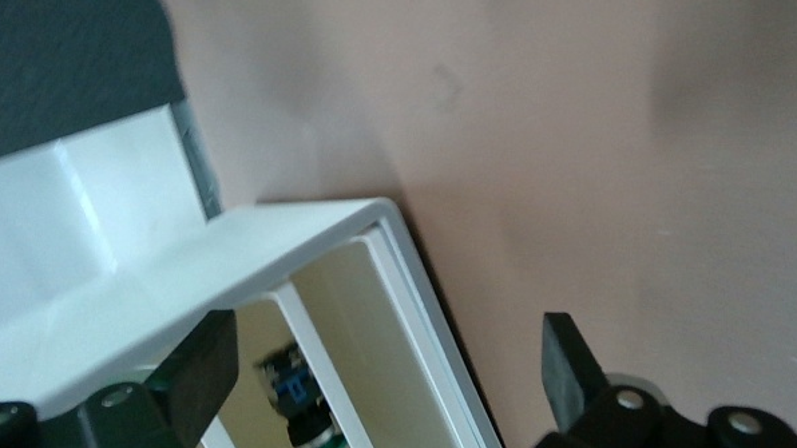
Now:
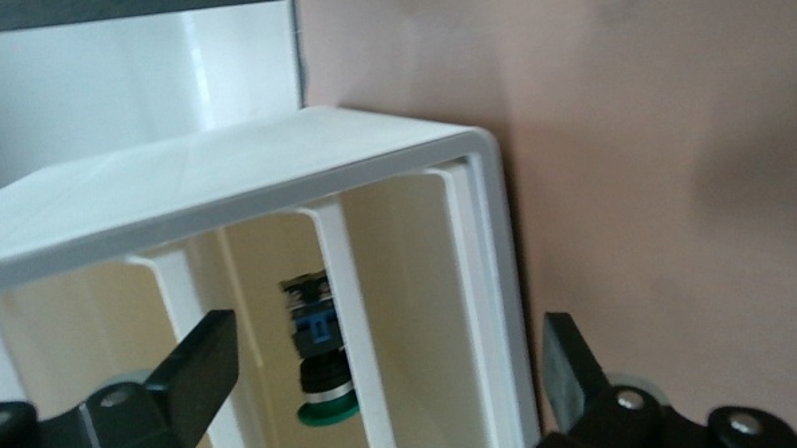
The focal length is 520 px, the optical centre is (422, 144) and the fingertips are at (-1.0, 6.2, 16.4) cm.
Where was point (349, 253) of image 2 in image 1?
[308, 318]
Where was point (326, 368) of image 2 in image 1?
[310, 420]
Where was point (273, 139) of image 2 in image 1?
[212, 246]
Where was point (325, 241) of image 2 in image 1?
[288, 315]
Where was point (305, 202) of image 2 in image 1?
[266, 287]
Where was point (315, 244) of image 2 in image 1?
[280, 321]
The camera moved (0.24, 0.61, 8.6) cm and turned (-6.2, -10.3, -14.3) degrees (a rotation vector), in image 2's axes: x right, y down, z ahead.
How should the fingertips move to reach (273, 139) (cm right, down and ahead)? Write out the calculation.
In image 1: (212, 246)
Lens distortion: small
With the camera's turn undone = (212, 246) rotated by (6.2, 10.3, 14.3) degrees = (305, 145)
Shift in x = 305 − 273 = 32 px
Pixels from centre = 305 − 422 = -117 px
Depth = (focal length × move right − pixels from centre × move ahead) / shift = (520 × 0.24 − (-117) × 8.6) / 32 = (124.8 − (-1006.2)) / 32 = 1131 / 32 = 35.3 cm
Right of the camera = (x − centre x) × depth / focal length = (273 − 422) × 35.3 / 520 = -10.1 cm
Down from the camera = (y − centre y) × depth / focal length = (139 − 144) × 35.3 / 520 = -0.3 cm
From the fingertips = (right, down, depth) − fingertips = (-10.1, -0.3, 35.3) − (-1.0, 6.2, 16.4) = (-9.1, -6.5, 18.9) cm
Between the fingers? no
